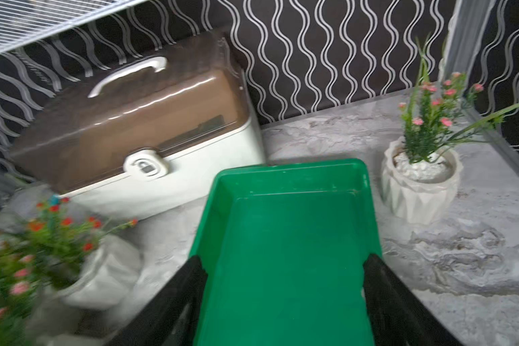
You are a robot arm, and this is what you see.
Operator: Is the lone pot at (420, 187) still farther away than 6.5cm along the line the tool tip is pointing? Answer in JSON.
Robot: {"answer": true}
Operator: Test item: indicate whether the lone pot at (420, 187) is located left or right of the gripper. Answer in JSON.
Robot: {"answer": "right"}
